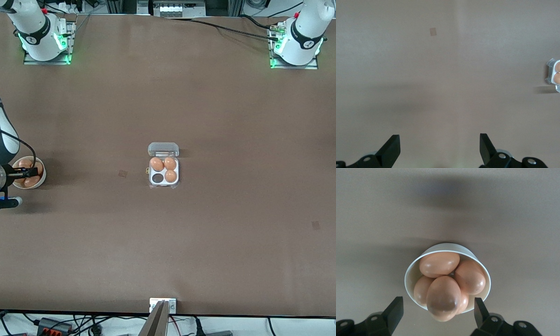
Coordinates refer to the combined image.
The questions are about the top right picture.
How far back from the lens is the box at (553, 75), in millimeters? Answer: 547 millimeters
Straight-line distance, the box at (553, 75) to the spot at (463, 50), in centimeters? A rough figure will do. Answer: 38 centimeters
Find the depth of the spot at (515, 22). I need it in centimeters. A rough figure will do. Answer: 53 centimeters
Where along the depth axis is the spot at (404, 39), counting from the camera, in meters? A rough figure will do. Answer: 0.54 meters
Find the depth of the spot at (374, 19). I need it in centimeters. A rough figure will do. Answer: 52 centimeters
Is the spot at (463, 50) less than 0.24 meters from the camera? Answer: no
